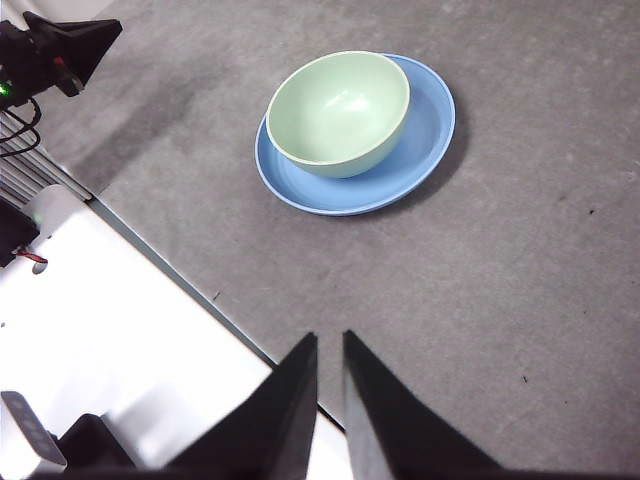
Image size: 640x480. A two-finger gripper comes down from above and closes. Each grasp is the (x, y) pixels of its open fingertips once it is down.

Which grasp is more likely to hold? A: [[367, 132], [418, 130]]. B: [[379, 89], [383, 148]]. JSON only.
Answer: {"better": "A", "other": "too_narrow"}

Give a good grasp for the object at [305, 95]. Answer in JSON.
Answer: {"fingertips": [[314, 204], [336, 154]]}

